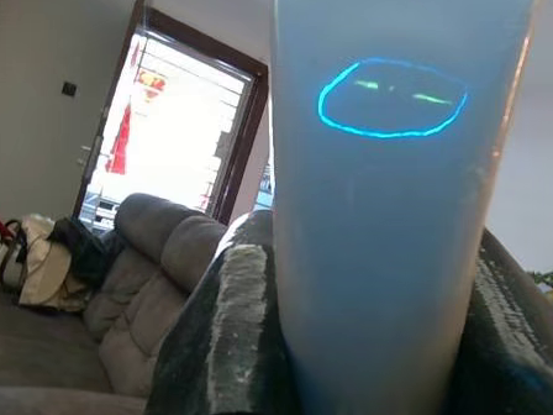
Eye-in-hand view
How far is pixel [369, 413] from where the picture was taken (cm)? Approx. 5.9 cm
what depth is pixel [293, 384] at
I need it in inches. Approx. 2.2 in
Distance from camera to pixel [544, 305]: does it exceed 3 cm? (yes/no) Yes
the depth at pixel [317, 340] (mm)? Approx. 57 mm
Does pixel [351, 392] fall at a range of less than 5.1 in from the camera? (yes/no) Yes
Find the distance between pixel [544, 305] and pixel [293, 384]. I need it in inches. Approx. 1.3 in
